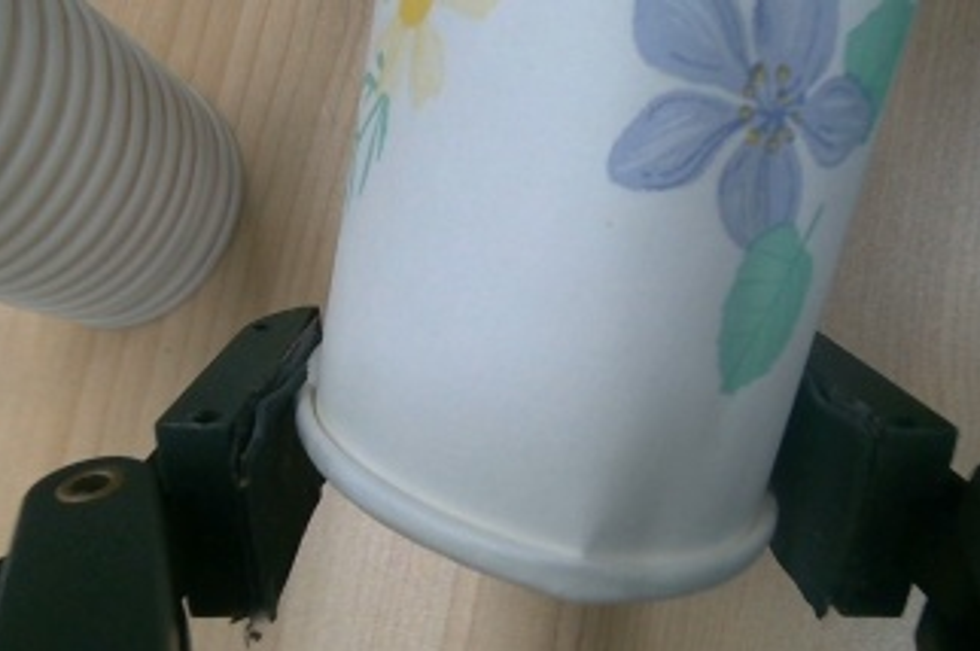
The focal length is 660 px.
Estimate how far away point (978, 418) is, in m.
0.128
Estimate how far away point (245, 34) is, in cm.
18.7
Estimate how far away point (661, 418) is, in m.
0.047
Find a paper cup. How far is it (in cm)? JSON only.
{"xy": [610, 156], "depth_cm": 4.2}
